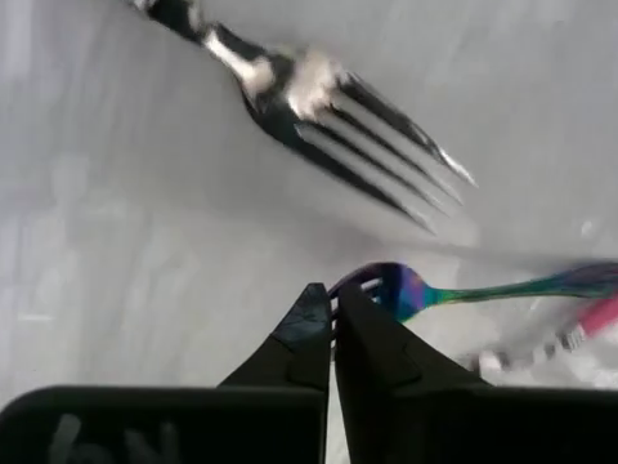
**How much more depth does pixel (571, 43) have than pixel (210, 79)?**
I'd say 3.3 centimetres.

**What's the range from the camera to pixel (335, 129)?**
Looks like 11.3 centimetres.

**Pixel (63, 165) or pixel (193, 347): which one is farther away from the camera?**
My answer is pixel (193, 347).

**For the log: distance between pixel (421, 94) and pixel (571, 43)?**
~5.2 centimetres

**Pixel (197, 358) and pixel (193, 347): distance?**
Approximately 0.5 centimetres.

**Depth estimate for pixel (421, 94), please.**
Roughly 12.0 centimetres from the viewpoint.

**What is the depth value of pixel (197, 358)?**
13.5 centimetres, roughly.

